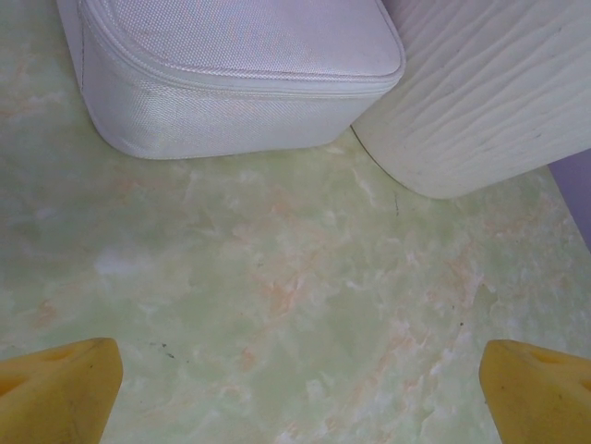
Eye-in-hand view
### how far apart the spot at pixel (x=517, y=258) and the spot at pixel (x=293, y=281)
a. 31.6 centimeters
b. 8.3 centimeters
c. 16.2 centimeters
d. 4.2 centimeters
a

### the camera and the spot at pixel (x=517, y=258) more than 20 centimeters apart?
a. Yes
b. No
a

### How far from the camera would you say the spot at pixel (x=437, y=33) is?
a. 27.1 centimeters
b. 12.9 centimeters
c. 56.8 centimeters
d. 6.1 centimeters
a

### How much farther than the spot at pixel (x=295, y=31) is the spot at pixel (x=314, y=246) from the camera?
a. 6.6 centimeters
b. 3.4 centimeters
a

